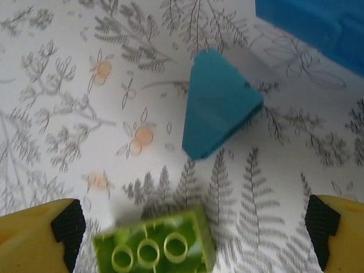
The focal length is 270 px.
Seen from the wrist camera, the blue wedge located at (217,105) is offset from the fingertips by 1.2 cm right.
Depth-wise, along the approach, the blue wedge located at (217,105) lies in front of the fingers by 5.4 cm.
